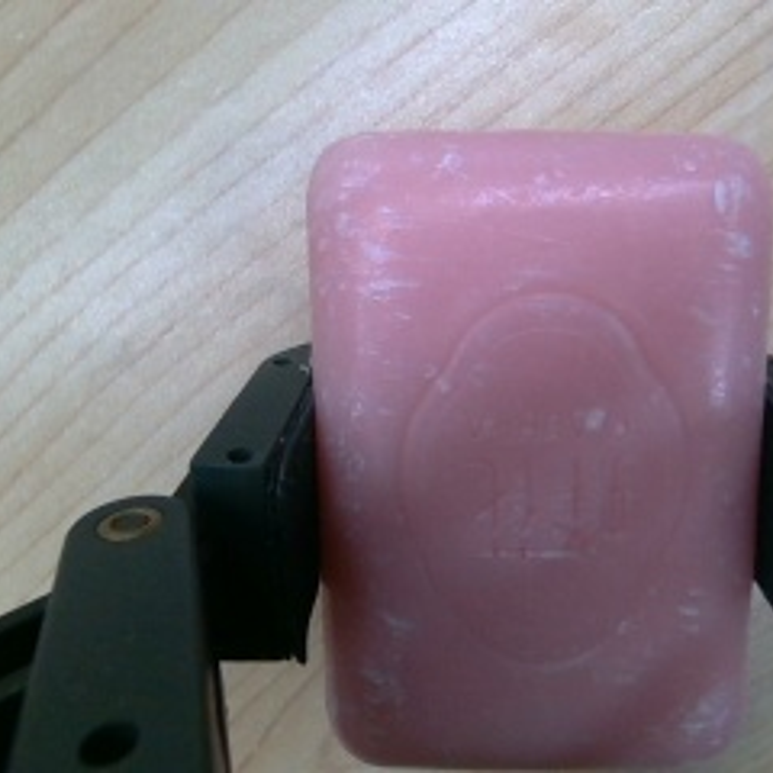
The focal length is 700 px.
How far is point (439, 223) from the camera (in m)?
0.067
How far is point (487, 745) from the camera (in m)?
0.076
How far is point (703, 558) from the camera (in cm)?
7.3
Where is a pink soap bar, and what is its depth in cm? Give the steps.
Location: (542, 265)
Edges: (320, 449), (758, 449)
Apparent size = 758 - 320 = 438 px
Physical size ≈ 4.6 cm
Distance from the camera = focal length × physical size / apparent size = 700 × 4.6 / 438 = 7.4 cm
